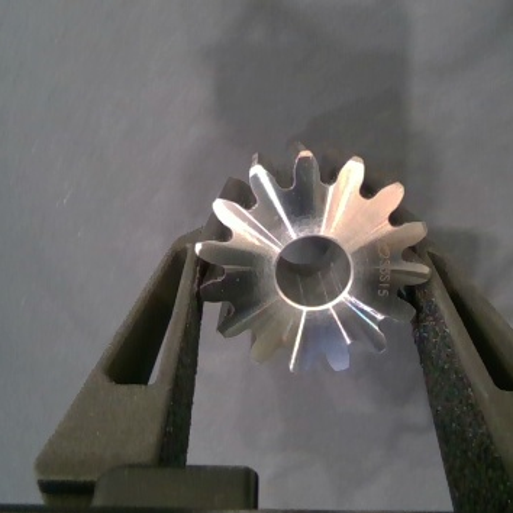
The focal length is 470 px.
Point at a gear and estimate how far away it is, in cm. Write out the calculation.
Position in the image: (290, 276)
Edge pixels: (302, 151), (322, 353)
Size in pixels = √((322 - 302)² + (353 - 151)²) = 203 px
Real size ≈ 4.5 cm
Distance from the camera = focal length · real size / size in pixels = 470 · 4.5 / 203 = 10.4 cm
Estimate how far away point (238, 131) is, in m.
0.157
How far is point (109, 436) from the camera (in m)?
0.068
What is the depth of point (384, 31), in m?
0.143
